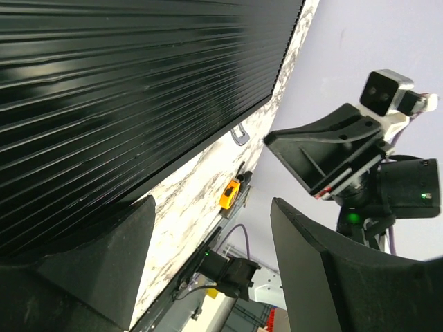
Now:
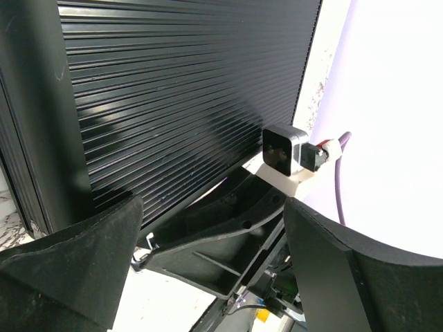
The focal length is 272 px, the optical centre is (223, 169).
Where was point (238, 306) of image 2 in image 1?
[189, 289]
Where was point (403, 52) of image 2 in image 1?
[380, 30]
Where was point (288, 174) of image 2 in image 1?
moved
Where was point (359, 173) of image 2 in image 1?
hidden
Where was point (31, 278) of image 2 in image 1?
on the gripper
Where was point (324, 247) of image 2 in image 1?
on the gripper
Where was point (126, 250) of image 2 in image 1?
on the gripper
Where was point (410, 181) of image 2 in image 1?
hidden
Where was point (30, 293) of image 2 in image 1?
on the gripper
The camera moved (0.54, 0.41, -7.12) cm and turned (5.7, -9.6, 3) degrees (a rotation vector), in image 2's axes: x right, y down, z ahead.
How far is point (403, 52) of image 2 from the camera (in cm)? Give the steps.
Same point in image 1: (380, 30)
Lens distortion: small
With the camera's turn undone = (380, 30) rotated by (-5.7, 9.6, -3) degrees = (430, 39)
Disparity in x = 430 - 403 = 27 px
Pixels from centre = 430 - 223 = 207 px
Depth = (focal length × move right - pixels from centre × move ahead) / disparity = (272 × 0.54 - 207 × (-7.12)) / 27 = (146.88 - (-1473.84)) / 27 = 1620.72 / 27 = 60.0 cm
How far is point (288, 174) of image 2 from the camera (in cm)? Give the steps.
Same point in image 1: it moved, so can't triangulate
Depth by eye ≈ 25.2 cm
